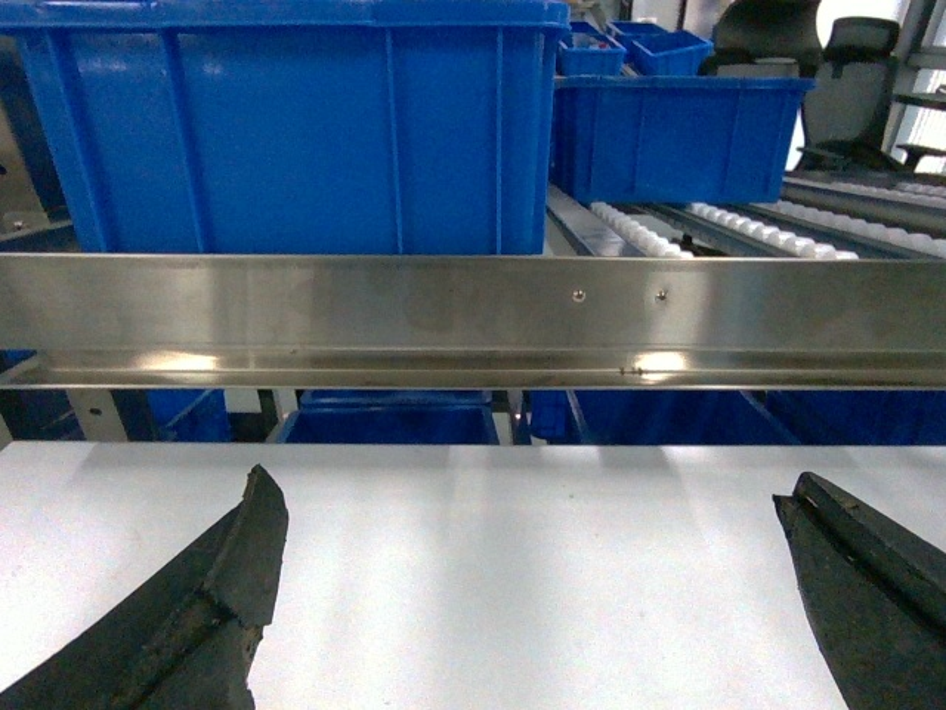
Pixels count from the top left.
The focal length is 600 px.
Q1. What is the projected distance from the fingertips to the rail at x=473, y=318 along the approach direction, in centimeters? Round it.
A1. 30

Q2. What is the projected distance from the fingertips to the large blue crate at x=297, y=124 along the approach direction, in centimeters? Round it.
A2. 33

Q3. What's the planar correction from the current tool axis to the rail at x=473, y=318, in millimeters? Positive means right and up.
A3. [-17, -114]

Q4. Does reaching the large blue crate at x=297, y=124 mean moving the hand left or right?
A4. left

